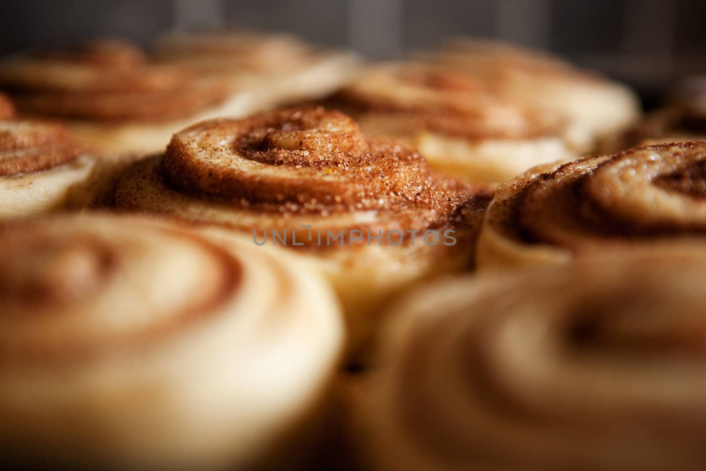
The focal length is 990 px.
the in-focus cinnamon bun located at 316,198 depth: 21.2 cm.
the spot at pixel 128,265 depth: 17.1 cm.
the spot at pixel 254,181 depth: 21.2 cm.
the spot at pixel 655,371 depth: 15.5 cm.
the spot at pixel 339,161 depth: 22.4 cm.
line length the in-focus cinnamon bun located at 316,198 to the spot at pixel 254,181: 1.4 cm.
